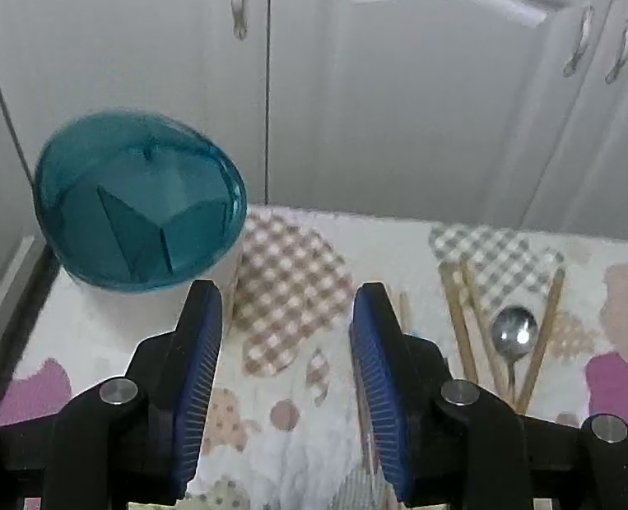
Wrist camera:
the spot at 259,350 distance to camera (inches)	14.0
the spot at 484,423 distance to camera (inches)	3.0
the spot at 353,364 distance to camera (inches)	13.9
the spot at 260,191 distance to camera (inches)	32.3
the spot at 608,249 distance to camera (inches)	17.1
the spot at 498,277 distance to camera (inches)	16.1
